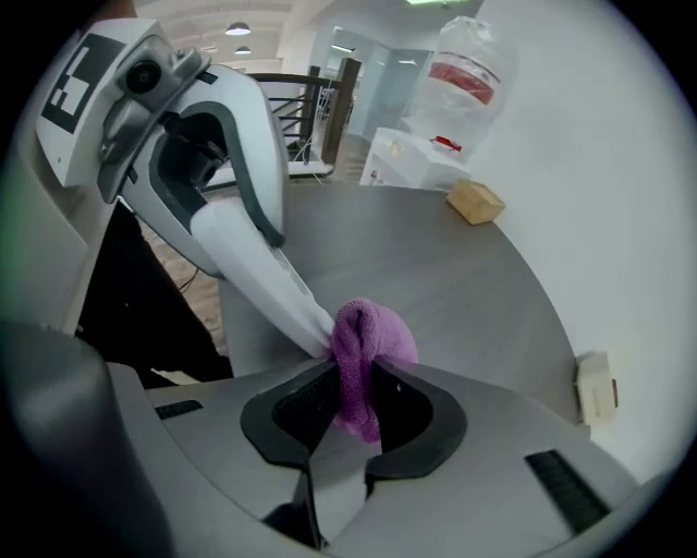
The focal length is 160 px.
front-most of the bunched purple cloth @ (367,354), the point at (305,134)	The bunched purple cloth @ (367,354).
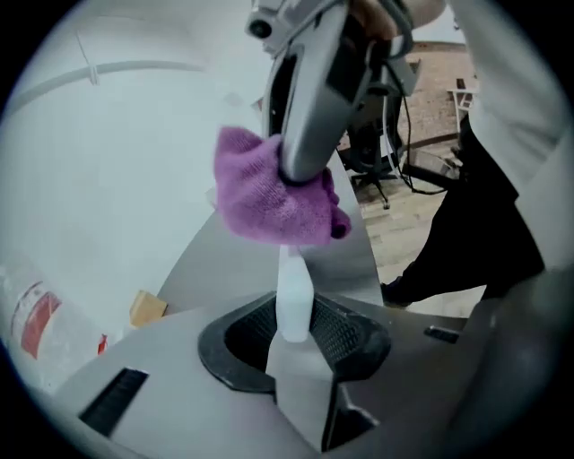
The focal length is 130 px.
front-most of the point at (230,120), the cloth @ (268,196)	The cloth @ (268,196).
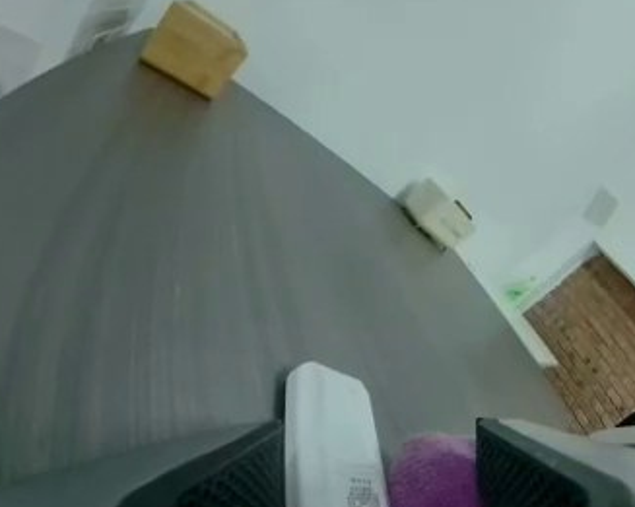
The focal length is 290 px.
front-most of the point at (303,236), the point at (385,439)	The point at (385,439).
